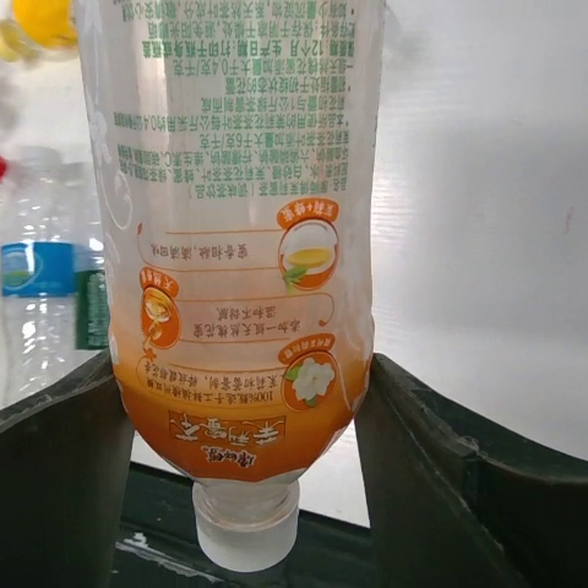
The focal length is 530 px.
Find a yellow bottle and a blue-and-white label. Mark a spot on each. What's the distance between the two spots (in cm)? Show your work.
Yellow bottle: pixel (32, 36), depth ≈ 41.9 cm
Blue-and-white label: pixel (36, 263), depth ≈ 39.1 cm
Difference across the image ≈ 18.5 cm
Depth difference = 41.9 − 39.1 = 2.8 cm
Straight-line distance = √(difference across the image² + depth difference²) = √(18.5² + 2.8²) = 18.7 cm
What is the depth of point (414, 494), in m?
0.092
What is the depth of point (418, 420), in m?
0.093
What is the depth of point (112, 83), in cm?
8.4
